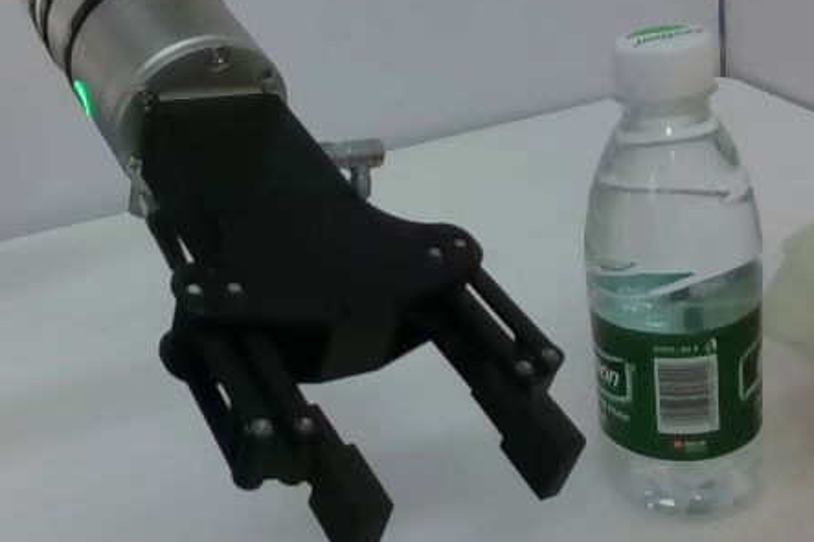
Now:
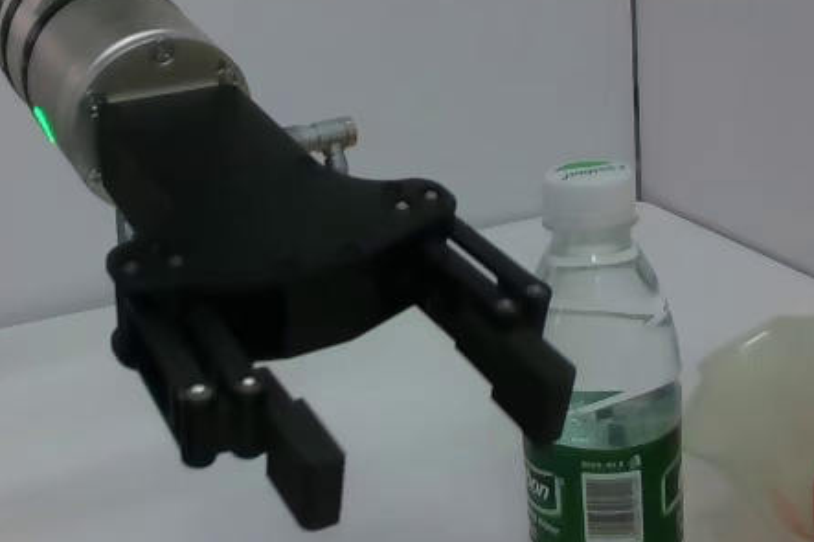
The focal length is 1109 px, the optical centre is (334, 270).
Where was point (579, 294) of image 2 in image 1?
[651, 172]
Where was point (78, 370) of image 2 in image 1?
[143, 264]
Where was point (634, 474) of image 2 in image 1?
[710, 359]
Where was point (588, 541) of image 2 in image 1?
[661, 427]
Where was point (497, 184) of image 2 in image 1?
[568, 63]
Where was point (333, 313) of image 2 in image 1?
moved
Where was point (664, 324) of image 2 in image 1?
[744, 199]
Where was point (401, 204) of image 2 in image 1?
moved
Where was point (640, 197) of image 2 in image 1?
[723, 72]
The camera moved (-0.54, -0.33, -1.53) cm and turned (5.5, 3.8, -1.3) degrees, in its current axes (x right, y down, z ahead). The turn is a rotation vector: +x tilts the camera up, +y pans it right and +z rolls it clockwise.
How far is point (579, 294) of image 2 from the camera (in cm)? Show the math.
In image 1: (651, 172)
Lens distortion: small
Without the rotation = (651, 172) rotated by (-5.5, -3.8, 1.3) degrees = (573, 286)
Parallax in y = 286 - 294 = -8 px, too small to triangulate
Depth by eye ≈ 39.6 cm
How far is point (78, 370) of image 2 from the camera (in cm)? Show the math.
In image 1: (143, 264)
Lens distortion: small
Without the rotation = (143, 264) rotated by (-5.5, -3.8, 1.3) degrees = (64, 366)
Parallax in x = 64 - 78 = -14 px
Pixels from centre = 64 - 334 = -270 px
Depth = (focal length · move right - pixels from centre · move ahead) / parallax = (1109 · (-0.54) - (-270) · (-1.53)) / (-14) = (-598.86 - 413.1) / (-14) = -1011.96 / (-14) = 72.3 cm
